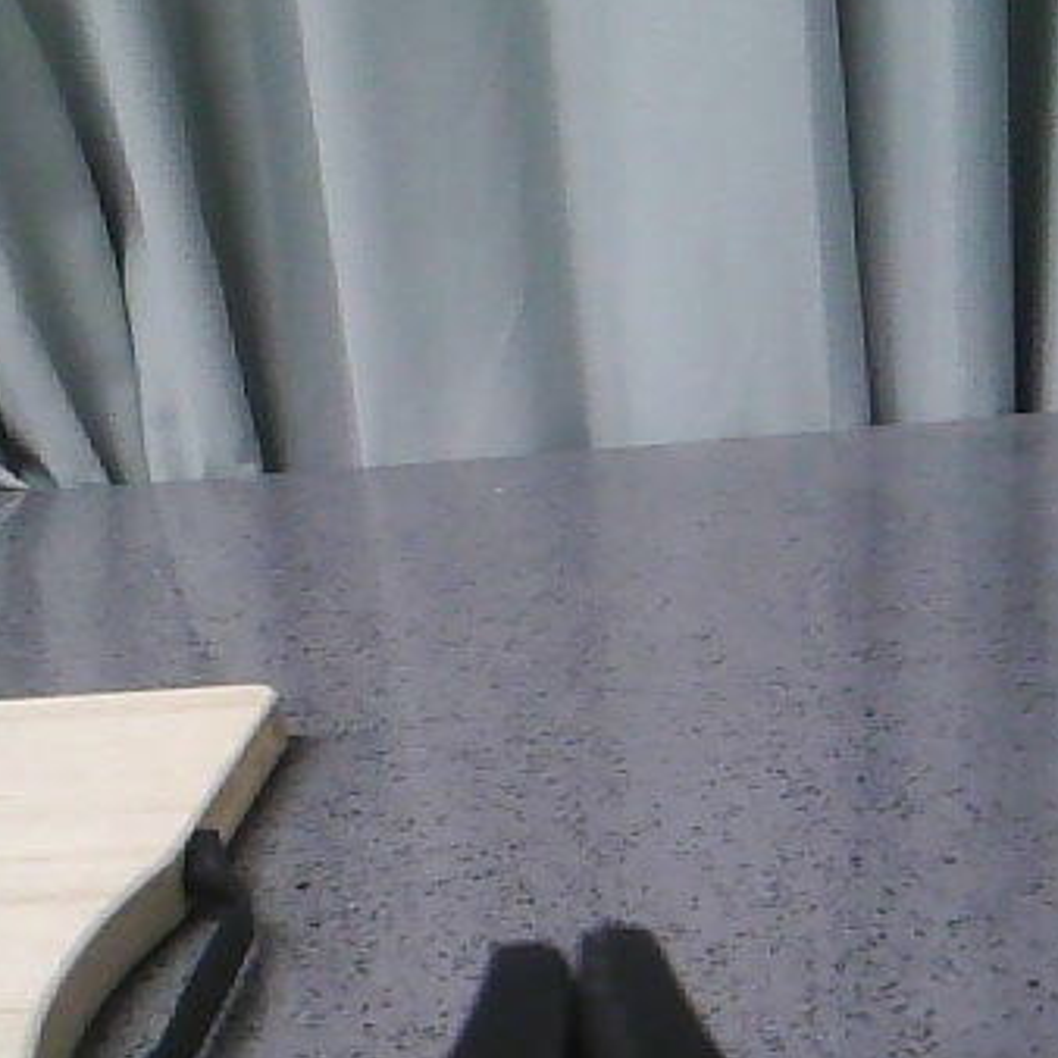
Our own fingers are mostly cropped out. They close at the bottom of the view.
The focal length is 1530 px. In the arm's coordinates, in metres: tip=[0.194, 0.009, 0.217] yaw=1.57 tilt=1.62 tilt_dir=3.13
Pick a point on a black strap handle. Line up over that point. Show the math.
Black strap handle: at (133, 1056)
Spot straight below the gripper: below the image
Error right in the image ≈ -0.100 m
Error up in the image ≈ 0.159 m
Image right, in the arm's axes = (cos(yaw), sin(yaw)) = (cos(1.57), sin(1.57)) = (0.001, 1.000)
Image up, in the arm's axes = (-sin(yaw), cos(yaw)) = (-1.000, 0.001)
Move = error right * image right + error up * image up = -0.100 * (0.001, 1.000) + 0.159 * (-1.000, 0.001) = (-0.159, -0.100) m
New position = tip + move = (0.194, 0.009) + (-0.159, -0.100) = (0.035, -0.091) m
Distance to move = sqrt((-0.159)^2 + (-0.100)^2) = 0.188 m
Lined up to begin with (within 0.02 m)? 0.188 >= 0.02, so no
